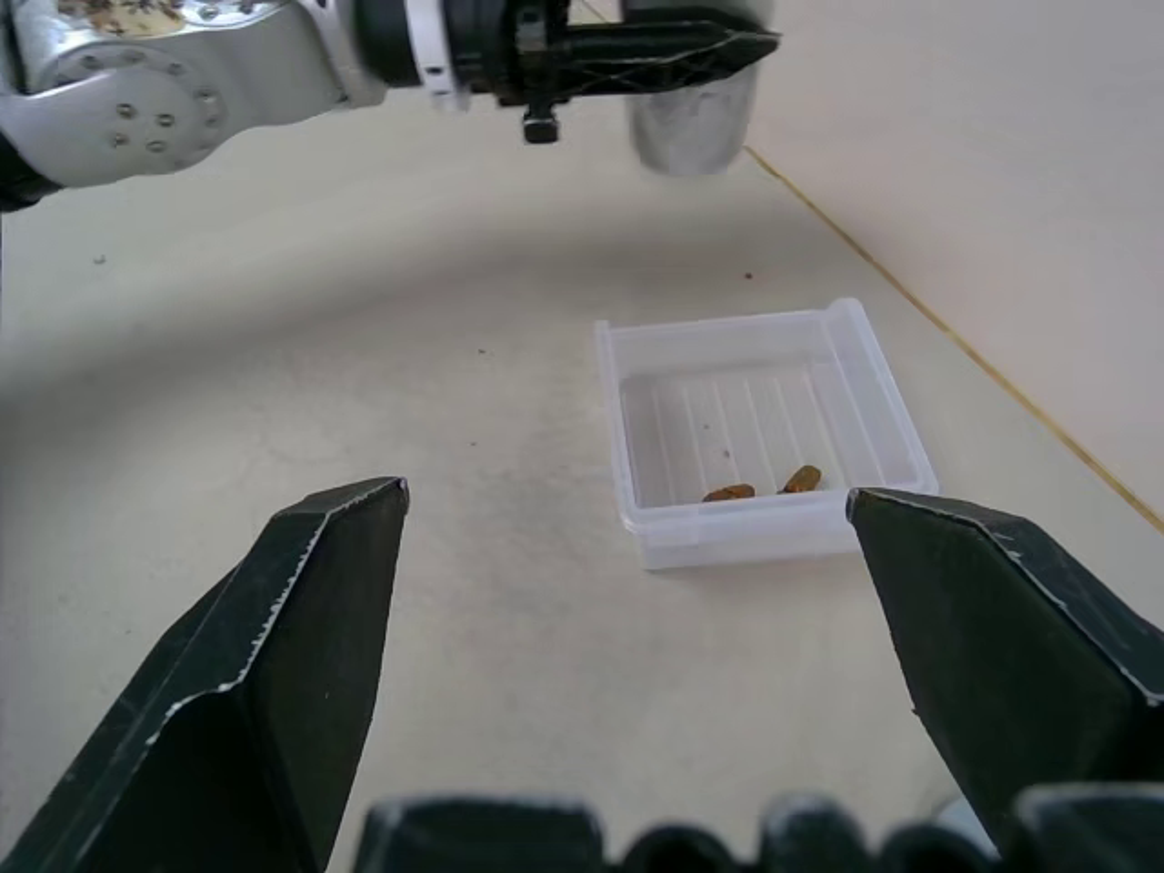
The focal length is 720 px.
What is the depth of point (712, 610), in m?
0.233
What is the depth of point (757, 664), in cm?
22.2
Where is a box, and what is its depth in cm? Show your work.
Pixel: (724, 401)
Endpoints: (613, 448), (910, 419)
Size in the image = √((910 − 613)² + (448 − 419)²) = 298 px
Physical size ≈ 10.8 cm
Depth = focal length × physical size ÷ size in the image = 720 × 10.8 ÷ 298 = 26.1 cm
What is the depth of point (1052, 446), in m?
0.261
